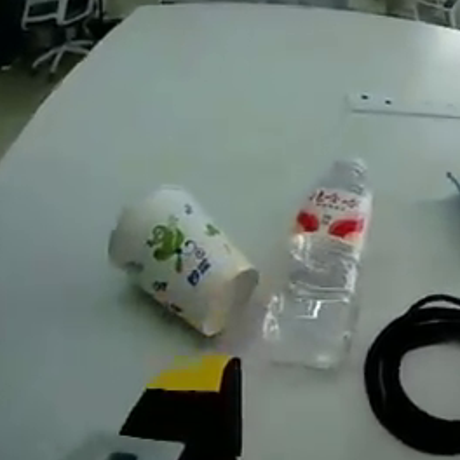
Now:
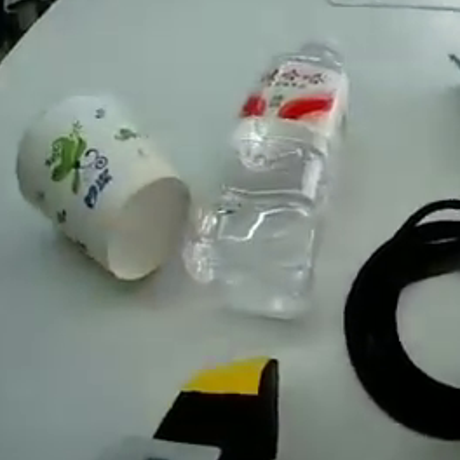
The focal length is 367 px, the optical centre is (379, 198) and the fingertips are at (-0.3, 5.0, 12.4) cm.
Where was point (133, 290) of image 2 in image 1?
[205, 342]
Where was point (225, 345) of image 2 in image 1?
[279, 385]
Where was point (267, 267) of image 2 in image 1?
[318, 335]
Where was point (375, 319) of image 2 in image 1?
[387, 372]
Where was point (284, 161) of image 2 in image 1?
[334, 267]
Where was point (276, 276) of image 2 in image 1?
[323, 341]
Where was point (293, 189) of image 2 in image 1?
[340, 287]
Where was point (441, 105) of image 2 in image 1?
[436, 212]
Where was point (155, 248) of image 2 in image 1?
[229, 314]
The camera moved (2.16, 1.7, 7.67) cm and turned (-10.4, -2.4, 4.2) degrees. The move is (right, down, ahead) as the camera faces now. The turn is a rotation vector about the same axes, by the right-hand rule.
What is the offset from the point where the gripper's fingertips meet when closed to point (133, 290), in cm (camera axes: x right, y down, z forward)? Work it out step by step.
Match in image 1: (205, 342)
Lens distortion: too large to triangulate
Depth by eye ≈ 14.3 cm
Right of the camera ≈ -11.8 cm
Down from the camera ≈ 4.4 cm
Offset = (right, down, depth) - fingertips = (-11.8, 4.4, 14.3) - (-0.3, 5.0, 12.4) = (-11.5, -0.6, 1.9) cm
Is that point where the fingertips would close? no
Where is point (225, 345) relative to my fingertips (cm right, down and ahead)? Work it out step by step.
Match in image 1: (279, 385)
Lens distortion: too large to triangulate
Depth by eye ≈ 13.7 cm
Right of the camera ≈ -6.5 cm
Down from the camera ≈ 6.2 cm
Offset = (right, down, depth) - fingertips = (-6.5, 6.2, 13.7) - (-0.3, 5.0, 12.4) = (-6.2, 1.2, 1.3) cm
Is that point where the fingertips would close? no
